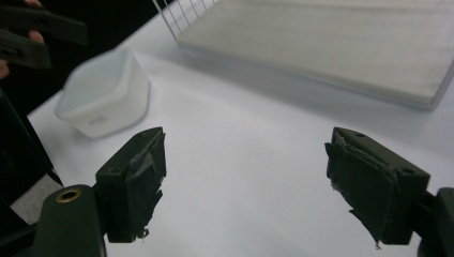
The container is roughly 13.2 centimetres across.
